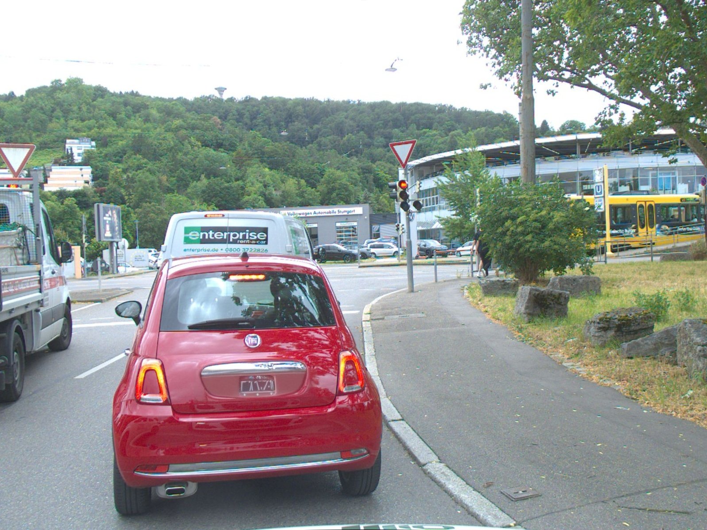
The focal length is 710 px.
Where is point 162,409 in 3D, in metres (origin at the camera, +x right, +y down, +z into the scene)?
(-1.04, 0.75, 3.91)

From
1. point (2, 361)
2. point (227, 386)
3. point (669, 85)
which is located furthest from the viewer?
point (2, 361)

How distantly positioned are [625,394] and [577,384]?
1.76ft

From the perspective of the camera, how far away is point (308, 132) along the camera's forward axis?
36.4 m

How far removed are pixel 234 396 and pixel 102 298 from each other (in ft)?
56.0

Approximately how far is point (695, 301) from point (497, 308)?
3381 mm

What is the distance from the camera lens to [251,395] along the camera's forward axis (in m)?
4.03

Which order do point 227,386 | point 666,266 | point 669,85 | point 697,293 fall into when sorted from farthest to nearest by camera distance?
point 666,266
point 697,293
point 669,85
point 227,386

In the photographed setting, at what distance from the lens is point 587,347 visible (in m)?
8.97

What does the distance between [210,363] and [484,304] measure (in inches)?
435

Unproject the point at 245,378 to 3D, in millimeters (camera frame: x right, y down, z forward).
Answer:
(-610, 608, 4020)

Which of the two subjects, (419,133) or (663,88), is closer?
(663,88)

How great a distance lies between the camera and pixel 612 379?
24.3 feet

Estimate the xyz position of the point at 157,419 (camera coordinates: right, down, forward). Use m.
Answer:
(-1.06, 0.80, 3.87)

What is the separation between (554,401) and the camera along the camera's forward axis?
6.59 m

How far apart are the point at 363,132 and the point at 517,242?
18742mm

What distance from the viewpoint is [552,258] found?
1779 centimetres

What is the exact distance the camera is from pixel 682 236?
145 feet

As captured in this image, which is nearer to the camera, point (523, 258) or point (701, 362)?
point (701, 362)

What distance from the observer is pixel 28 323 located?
850 centimetres

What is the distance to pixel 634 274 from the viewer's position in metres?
20.2

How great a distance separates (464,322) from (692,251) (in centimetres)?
1975

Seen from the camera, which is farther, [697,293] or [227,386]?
[697,293]
